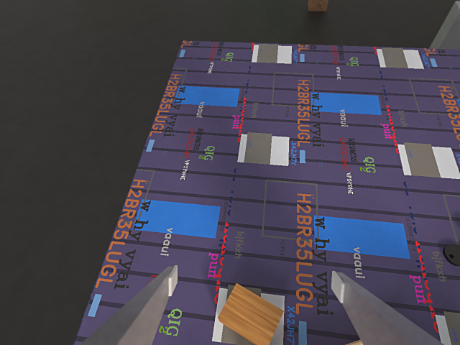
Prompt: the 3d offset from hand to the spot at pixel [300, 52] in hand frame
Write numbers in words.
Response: Right by eight centimetres, then up by twenty centimetres, then forward by thirty-one centimetres.

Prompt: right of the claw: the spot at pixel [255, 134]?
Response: Yes.

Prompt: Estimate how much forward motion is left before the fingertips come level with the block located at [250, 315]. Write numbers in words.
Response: Seven centimetres.

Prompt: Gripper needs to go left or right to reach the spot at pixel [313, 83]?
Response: Right.

